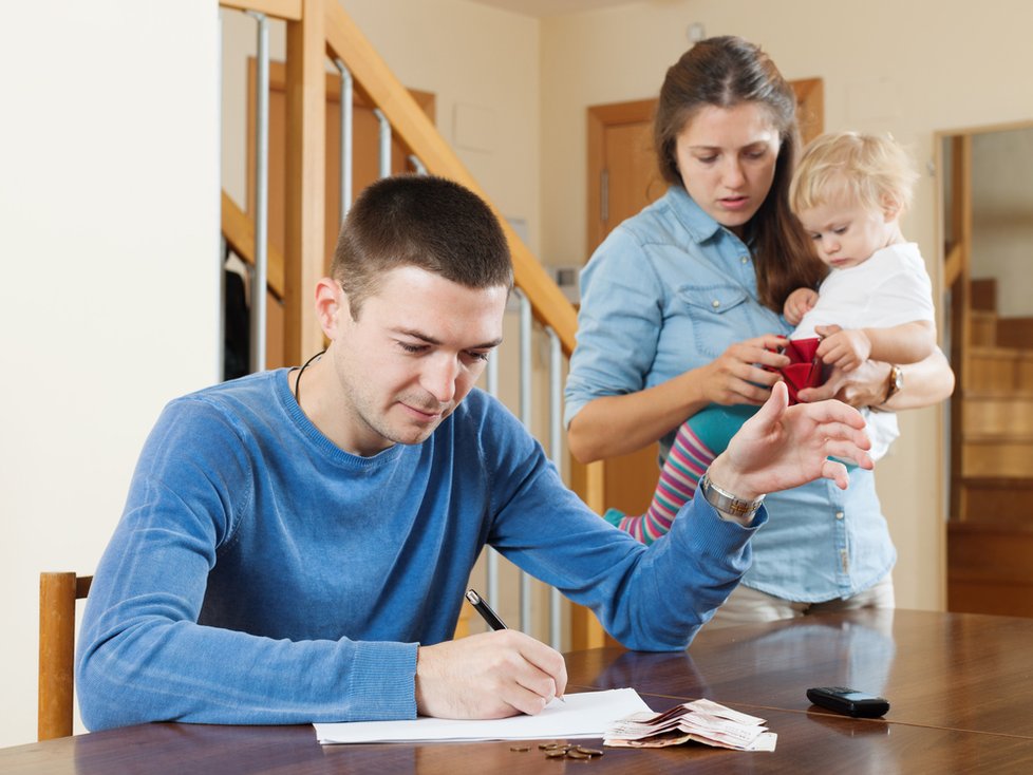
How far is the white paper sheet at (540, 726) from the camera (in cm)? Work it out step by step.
Edges: (318, 743), (649, 709)
True size ≈ 28.7 cm
Apparent size = √((649 − 318)² + (743 − 709)²) = 333 px
Focal length ≈ 1310 px
Distance from the camera = focal length × true size / apparent size = 1310 × 28.7 / 333 = 112.9 cm
